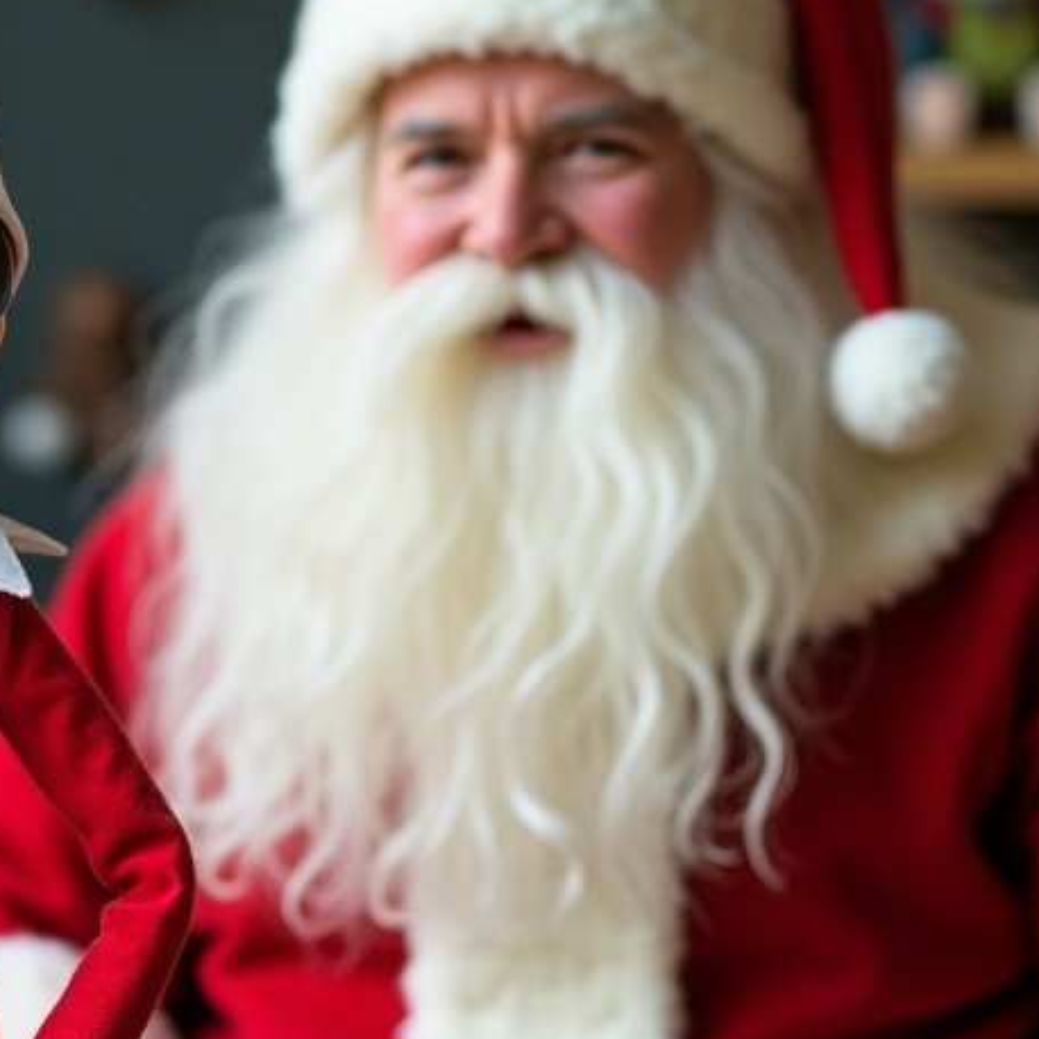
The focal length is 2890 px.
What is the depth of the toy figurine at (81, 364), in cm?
218.9
